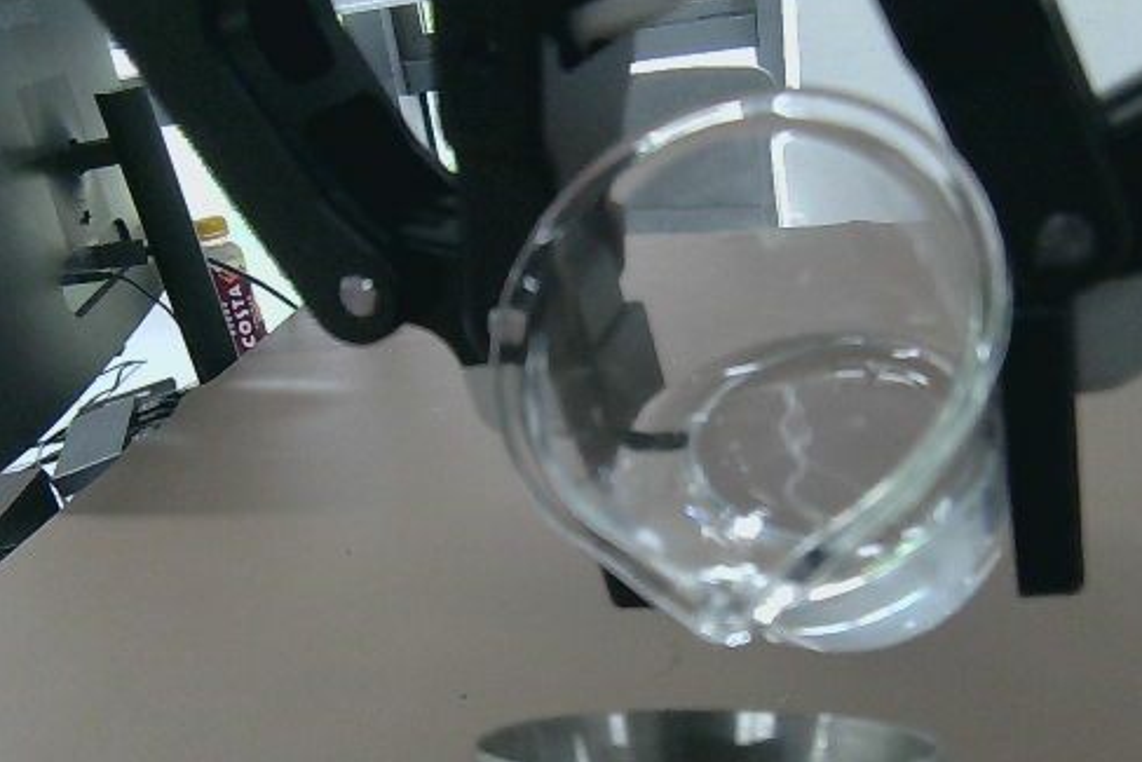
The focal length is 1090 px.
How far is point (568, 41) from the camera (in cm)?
12.5
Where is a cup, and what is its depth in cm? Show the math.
Location: (751, 317)
Edge pixels: (494, 363), (996, 375)
Span in pixels = sqrt((996 - 494)^2 + (375 - 363)^2) = 502 px
Actual span: about 5.8 cm
Distance = focal length * actual span / span in pixels = 1090 * 5.8 / 502 = 12.6 cm
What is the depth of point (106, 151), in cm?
90.2
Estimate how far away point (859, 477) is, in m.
0.120
